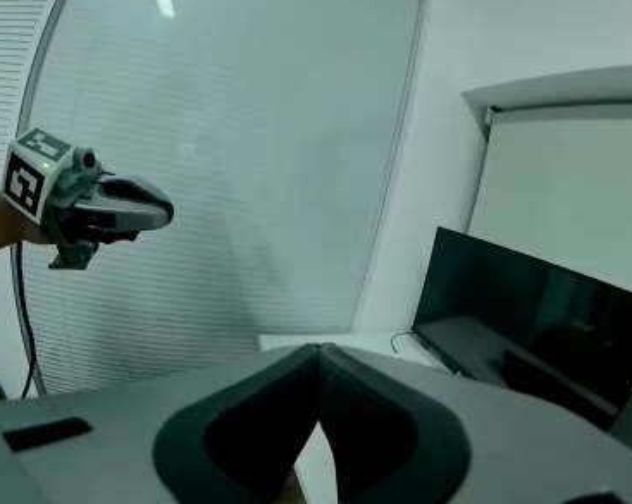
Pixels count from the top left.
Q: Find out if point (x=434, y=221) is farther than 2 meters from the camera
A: no
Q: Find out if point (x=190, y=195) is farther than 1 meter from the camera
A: no
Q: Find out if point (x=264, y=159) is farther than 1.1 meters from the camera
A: no
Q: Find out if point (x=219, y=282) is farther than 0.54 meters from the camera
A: yes
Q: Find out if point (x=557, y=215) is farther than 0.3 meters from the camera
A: yes
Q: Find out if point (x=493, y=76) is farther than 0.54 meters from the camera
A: yes
